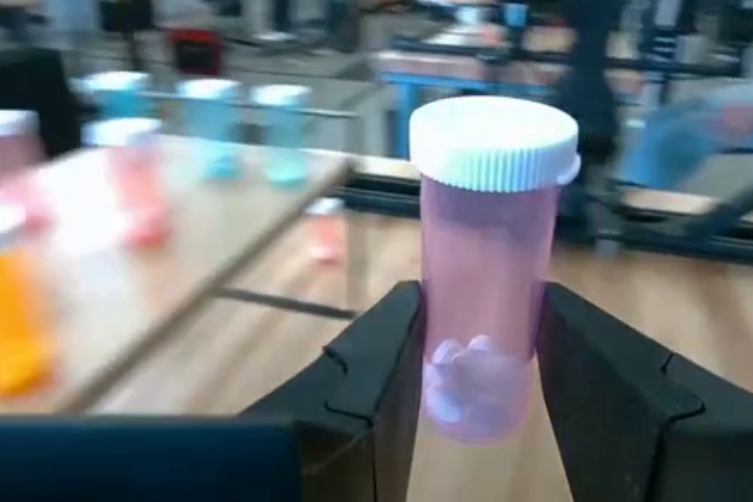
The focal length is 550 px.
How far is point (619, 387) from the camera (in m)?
0.069
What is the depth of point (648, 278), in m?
0.552
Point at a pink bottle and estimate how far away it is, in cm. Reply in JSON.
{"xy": [493, 142], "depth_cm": 8.2}
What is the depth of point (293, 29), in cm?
551.9
